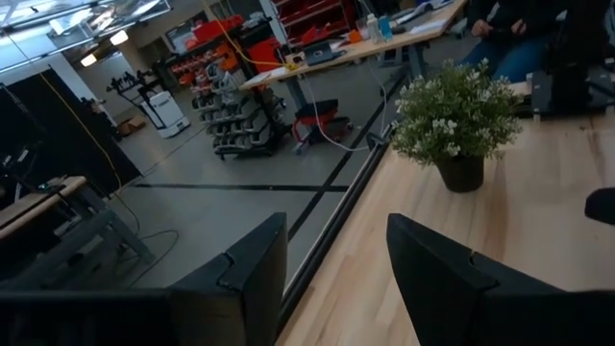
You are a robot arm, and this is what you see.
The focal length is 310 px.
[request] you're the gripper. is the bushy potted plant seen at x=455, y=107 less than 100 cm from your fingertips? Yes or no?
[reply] yes
